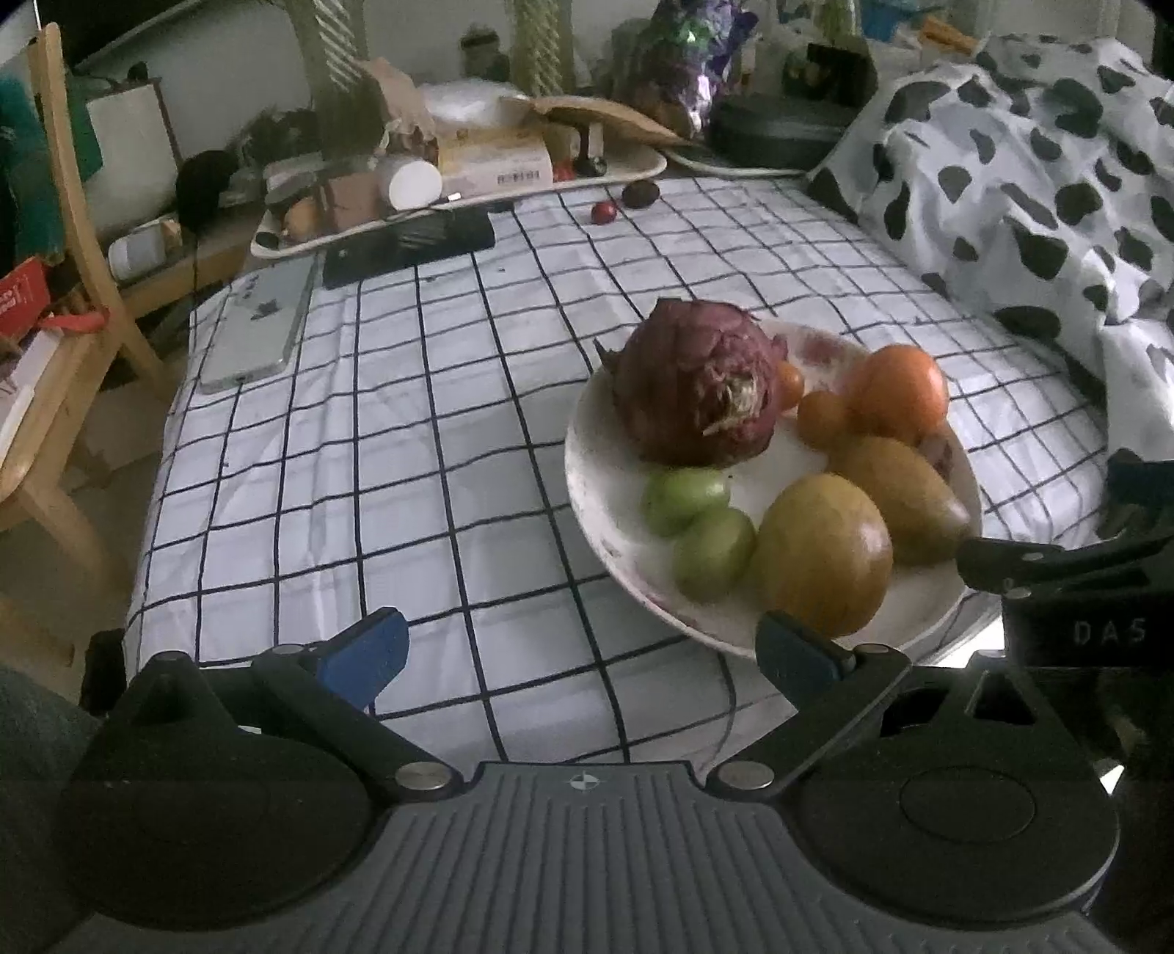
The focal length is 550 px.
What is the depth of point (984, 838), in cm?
3.8
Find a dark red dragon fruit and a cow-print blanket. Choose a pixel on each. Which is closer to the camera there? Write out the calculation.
Dark red dragon fruit: pixel (695, 376), depth ≈ 20.9 cm
Cow-print blanket: pixel (1009, 213), depth ≈ 33.4 cm
Depths: 20.9 < 33.4
Closer to the camera: dark red dragon fruit
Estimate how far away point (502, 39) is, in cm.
71.9
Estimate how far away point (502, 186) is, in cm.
46.2
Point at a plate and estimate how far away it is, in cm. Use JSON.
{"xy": [605, 472], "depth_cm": 24.3}
